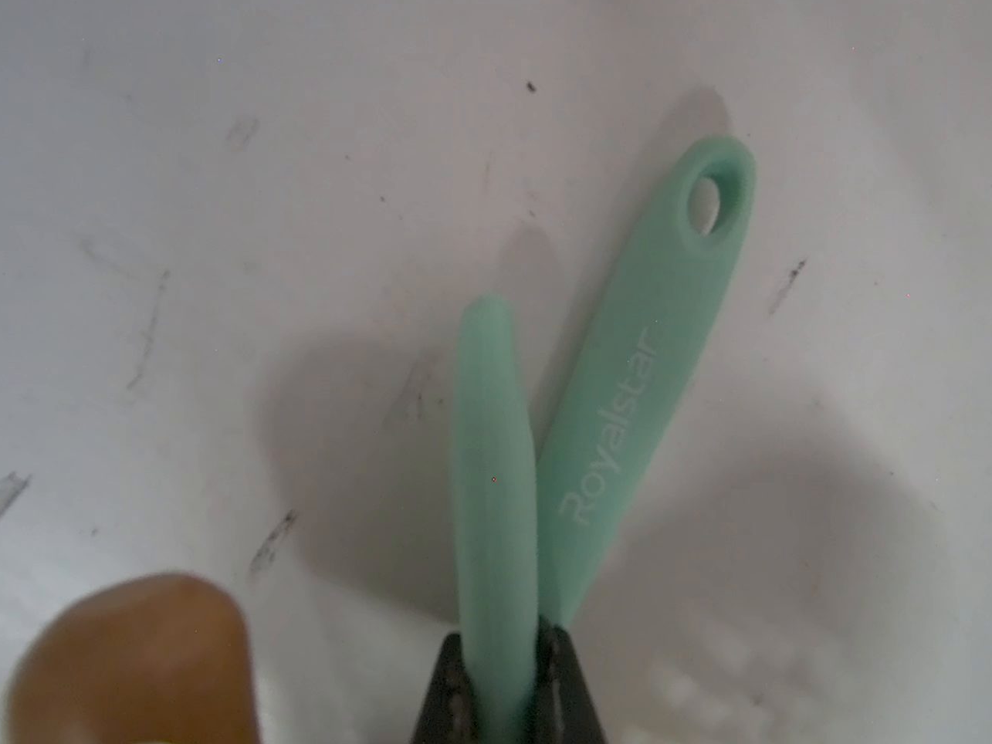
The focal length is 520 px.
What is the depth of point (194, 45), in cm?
7.8
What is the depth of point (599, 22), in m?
0.094
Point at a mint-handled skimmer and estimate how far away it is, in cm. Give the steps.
Position in the image: (675, 266)
Edges: (580, 353), (679, 395)
Span in the image = √((679 − 580)² + (395 − 353)²) = 108 px
True span ≈ 2.1 cm
Depth = focal length × true span / span in the image = 520 × 2.1 / 108 = 10.1 cm
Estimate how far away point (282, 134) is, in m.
0.083
